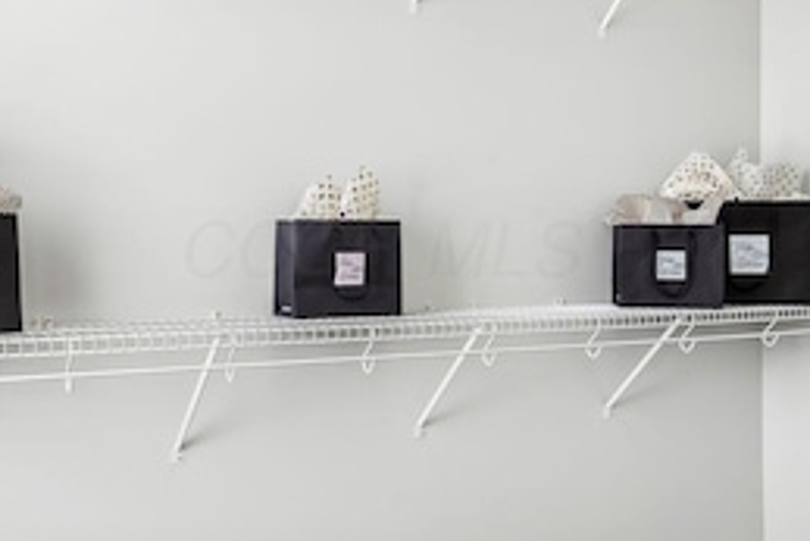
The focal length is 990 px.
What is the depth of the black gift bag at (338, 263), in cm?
193.3
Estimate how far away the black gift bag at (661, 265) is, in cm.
227.7
